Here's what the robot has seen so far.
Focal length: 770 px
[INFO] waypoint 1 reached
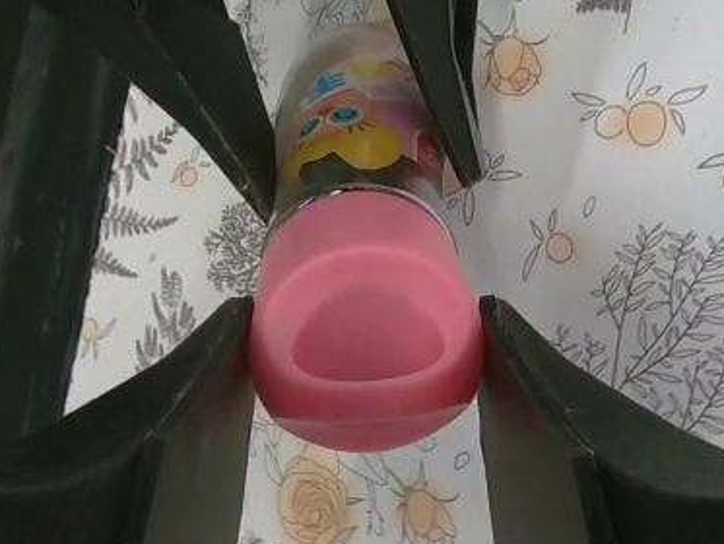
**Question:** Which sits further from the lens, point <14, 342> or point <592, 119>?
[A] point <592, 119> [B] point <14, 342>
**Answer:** B

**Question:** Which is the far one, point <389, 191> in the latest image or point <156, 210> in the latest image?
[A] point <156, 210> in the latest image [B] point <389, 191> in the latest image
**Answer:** A

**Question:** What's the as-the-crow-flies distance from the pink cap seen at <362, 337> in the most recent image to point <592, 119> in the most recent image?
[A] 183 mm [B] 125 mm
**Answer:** B

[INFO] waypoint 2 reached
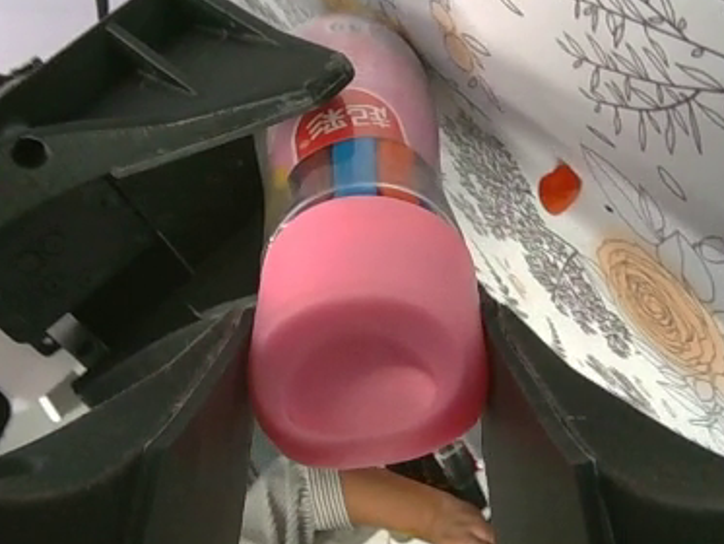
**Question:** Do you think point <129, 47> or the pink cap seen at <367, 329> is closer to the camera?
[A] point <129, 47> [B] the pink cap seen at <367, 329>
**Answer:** B

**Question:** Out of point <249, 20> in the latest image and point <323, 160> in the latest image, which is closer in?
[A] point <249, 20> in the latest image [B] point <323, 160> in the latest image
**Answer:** B

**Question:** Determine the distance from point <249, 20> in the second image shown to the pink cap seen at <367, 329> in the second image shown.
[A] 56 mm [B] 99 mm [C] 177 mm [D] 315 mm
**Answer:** B

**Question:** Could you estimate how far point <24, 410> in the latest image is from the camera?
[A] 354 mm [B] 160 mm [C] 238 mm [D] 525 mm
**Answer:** C

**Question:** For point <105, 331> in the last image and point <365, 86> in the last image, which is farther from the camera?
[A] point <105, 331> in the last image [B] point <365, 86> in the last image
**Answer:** A

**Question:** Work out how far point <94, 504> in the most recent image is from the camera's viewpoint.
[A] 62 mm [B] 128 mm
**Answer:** A

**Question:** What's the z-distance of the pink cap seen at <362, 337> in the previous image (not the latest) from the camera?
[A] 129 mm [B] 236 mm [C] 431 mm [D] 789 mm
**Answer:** A

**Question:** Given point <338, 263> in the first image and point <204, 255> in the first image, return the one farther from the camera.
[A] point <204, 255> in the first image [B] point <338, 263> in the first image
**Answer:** A

